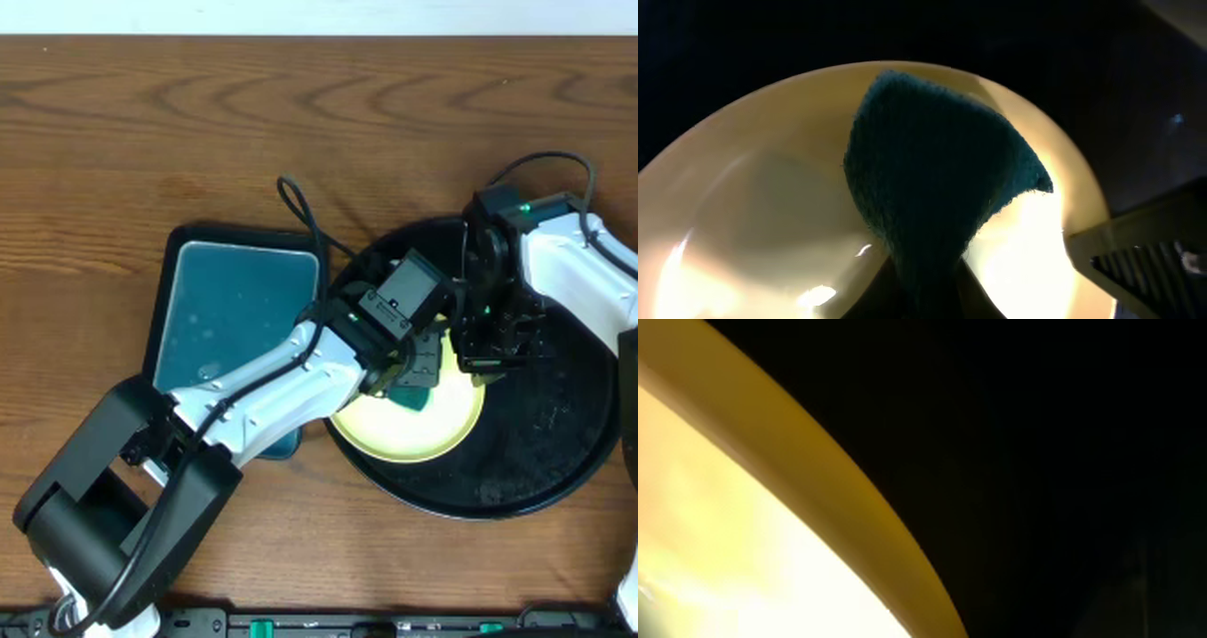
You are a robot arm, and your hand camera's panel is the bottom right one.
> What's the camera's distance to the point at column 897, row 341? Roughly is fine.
roughly 0.08 m
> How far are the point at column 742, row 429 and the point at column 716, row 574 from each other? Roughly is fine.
roughly 0.04 m
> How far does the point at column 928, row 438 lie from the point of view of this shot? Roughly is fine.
roughly 0.08 m
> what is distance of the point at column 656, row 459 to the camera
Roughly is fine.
roughly 0.09 m
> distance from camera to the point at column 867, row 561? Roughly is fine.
roughly 0.07 m
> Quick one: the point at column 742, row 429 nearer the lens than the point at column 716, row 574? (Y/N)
Y
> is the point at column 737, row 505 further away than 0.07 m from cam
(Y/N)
Y
